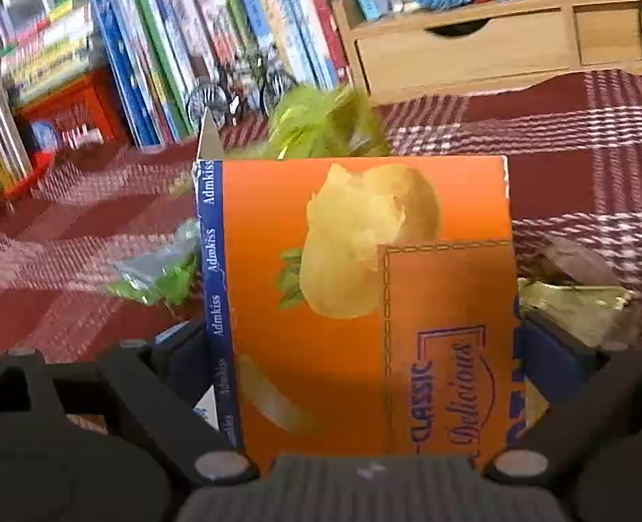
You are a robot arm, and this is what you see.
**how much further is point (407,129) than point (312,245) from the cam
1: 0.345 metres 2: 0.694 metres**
1

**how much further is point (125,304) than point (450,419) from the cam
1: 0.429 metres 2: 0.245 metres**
2

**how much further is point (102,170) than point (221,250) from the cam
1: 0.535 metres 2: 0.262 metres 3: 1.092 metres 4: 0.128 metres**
1

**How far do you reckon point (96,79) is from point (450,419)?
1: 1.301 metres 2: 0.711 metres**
2

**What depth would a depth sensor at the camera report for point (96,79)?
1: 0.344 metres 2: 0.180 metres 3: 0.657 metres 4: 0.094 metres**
3

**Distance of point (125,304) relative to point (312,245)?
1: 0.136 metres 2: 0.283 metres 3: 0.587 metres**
2

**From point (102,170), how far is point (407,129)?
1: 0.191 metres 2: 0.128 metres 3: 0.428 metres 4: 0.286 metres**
3

